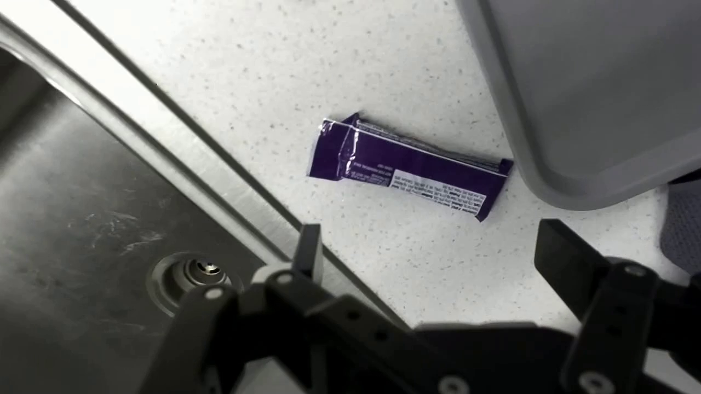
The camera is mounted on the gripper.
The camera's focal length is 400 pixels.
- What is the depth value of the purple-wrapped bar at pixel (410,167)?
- 26.8cm from the camera.
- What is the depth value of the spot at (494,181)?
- 28.0cm from the camera.
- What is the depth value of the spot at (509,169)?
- 28.3cm from the camera.
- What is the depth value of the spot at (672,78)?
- 26.4cm from the camera.
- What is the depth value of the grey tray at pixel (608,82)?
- 26.5cm from the camera.
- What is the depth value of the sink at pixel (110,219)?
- 44.8cm from the camera.
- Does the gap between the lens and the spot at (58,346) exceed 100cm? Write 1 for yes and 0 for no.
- 0
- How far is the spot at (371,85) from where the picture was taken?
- About 26.3cm.
